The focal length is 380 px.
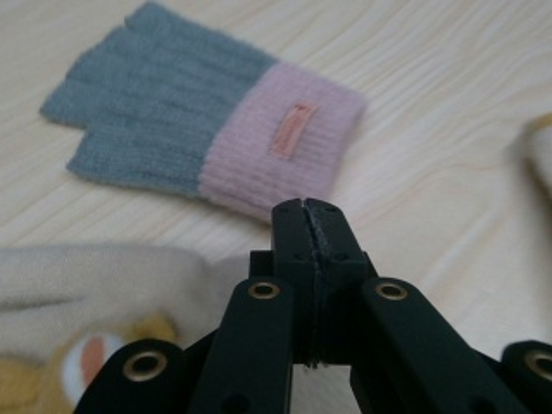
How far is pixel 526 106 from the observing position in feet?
0.65

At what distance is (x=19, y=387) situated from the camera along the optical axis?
0.409 feet

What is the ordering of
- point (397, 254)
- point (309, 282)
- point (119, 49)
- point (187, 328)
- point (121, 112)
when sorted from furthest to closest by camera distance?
point (119, 49)
point (121, 112)
point (397, 254)
point (187, 328)
point (309, 282)

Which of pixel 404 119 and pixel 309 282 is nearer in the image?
pixel 309 282

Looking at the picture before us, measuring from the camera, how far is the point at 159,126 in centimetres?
17.4

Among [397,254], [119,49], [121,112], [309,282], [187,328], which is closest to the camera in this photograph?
[309,282]

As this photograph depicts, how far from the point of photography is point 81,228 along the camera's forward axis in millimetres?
161

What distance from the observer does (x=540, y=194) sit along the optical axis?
17.2 cm

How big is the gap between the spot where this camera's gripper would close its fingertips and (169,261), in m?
0.06

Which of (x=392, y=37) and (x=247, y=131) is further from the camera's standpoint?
(x=392, y=37)

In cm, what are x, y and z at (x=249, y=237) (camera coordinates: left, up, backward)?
(1.1, -1.3, -16.0)

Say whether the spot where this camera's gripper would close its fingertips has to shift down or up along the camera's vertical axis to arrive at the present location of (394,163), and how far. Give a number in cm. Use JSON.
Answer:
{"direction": "up", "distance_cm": 2.8}

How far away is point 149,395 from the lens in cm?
5.0

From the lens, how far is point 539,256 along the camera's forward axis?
6.19 inches

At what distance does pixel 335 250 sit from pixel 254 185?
78 millimetres

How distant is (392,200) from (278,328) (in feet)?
0.40

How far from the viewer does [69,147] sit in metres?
0.18

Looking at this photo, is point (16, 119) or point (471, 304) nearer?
point (471, 304)

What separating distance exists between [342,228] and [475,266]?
0.304 ft

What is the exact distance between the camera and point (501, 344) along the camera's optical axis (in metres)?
0.14

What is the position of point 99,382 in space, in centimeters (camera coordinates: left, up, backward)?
(2.5, -2.5, -5.3)

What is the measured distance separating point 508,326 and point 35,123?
9.23 inches

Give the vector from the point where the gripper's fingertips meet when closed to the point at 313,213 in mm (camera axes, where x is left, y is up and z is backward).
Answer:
(-2, 6, 12)

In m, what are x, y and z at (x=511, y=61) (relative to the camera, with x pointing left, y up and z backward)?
(-0.134, 0.083, -0.213)

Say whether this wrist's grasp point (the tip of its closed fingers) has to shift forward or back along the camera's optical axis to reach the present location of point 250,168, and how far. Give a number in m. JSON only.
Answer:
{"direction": "forward", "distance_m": 0.043}

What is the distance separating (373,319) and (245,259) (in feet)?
0.31

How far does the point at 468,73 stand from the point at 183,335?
0.20m
